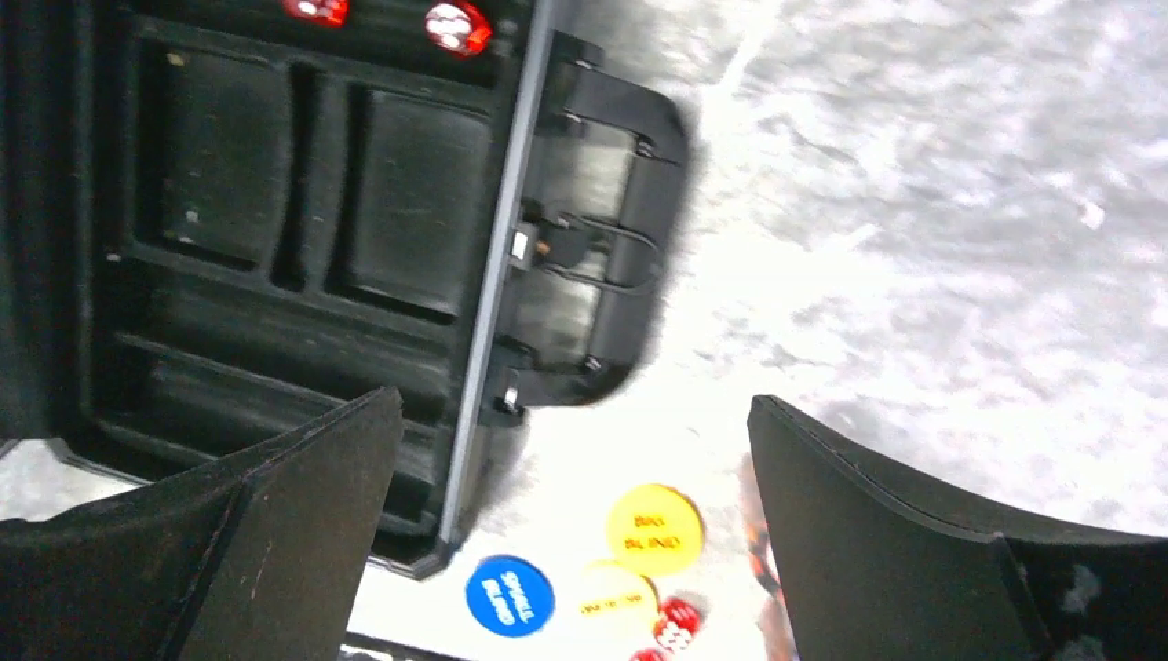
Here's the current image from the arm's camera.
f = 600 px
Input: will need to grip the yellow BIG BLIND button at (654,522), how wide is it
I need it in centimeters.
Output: ~4.7cm
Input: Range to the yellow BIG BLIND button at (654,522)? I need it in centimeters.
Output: ~29.8cm
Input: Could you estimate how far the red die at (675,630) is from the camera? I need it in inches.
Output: ~12.1in
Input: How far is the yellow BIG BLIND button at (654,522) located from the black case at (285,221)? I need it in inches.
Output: ~9.0in
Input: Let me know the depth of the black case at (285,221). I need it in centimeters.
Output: ~27.9cm
